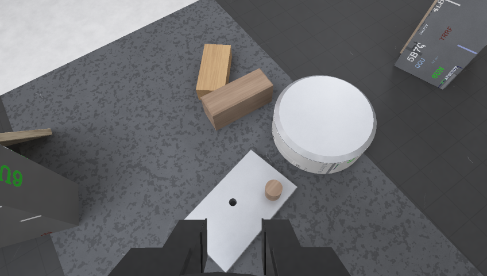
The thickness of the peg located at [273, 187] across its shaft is 1.3 cm.
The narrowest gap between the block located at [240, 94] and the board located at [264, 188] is 3.6 cm.
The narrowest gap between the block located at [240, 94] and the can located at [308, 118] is 1.1 cm.
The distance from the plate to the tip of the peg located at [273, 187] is 1.5 cm.
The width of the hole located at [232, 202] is 0.6 cm.
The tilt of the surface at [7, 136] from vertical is 0 deg.
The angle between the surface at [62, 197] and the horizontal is 90 deg.
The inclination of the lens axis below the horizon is 64 deg.
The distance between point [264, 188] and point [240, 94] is 8.5 cm.
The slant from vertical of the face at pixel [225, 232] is 90 deg.
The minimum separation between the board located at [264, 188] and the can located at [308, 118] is 1.4 cm.
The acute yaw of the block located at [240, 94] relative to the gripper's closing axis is 31 deg.
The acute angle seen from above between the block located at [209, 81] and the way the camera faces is 8 deg.
